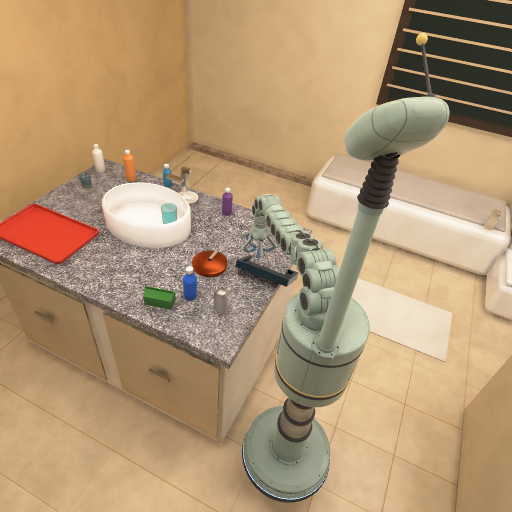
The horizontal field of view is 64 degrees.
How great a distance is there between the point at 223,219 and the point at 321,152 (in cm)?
215.4

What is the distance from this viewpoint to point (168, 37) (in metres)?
3.825

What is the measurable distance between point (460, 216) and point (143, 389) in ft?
9.054

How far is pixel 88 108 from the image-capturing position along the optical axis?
323.9 cm

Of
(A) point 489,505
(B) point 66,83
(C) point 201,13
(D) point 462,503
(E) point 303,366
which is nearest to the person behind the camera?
(E) point 303,366

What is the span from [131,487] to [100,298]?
1022mm

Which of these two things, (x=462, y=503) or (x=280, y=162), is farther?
(x=280, y=162)

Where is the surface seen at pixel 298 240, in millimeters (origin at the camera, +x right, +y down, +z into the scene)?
(147, -54, 1403)

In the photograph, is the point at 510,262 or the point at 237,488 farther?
the point at 510,262

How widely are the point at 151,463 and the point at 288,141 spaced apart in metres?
3.233

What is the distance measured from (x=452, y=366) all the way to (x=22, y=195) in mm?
3286

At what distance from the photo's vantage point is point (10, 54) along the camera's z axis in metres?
2.522

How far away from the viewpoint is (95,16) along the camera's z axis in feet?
9.835

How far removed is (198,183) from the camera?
425.4 centimetres

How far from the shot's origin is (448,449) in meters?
2.367

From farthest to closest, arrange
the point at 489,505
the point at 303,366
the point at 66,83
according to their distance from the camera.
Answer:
the point at 66,83, the point at 489,505, the point at 303,366

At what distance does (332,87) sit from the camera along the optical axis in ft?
12.253

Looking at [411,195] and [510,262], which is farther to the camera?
[411,195]

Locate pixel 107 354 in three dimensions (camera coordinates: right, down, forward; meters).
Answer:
(-0.819, 0.544, 2.242)

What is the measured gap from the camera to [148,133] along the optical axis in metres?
4.052

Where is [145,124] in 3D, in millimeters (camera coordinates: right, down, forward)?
(-1077, -1282, 3960)

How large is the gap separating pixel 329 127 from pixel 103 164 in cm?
226.9

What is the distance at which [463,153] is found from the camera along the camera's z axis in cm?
357.8
